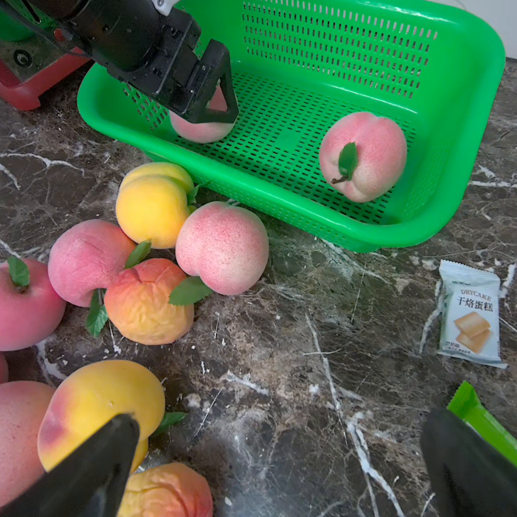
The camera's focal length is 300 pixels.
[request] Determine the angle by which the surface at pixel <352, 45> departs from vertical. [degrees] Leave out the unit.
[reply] 9
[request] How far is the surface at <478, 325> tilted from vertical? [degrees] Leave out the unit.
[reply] 88
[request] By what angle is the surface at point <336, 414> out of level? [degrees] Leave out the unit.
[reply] 0
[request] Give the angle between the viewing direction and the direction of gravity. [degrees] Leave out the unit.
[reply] 26
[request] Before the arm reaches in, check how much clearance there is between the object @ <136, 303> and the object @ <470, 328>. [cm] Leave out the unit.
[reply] 21.6
